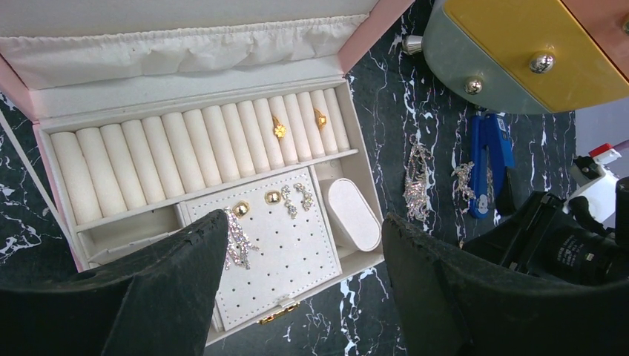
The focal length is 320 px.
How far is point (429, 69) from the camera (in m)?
0.447
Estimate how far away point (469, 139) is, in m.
0.478
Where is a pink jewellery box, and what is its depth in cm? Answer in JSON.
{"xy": [182, 96], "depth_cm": 22.3}
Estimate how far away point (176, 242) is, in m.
0.102
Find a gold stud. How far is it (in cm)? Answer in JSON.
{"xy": [241, 209], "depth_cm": 24.2}
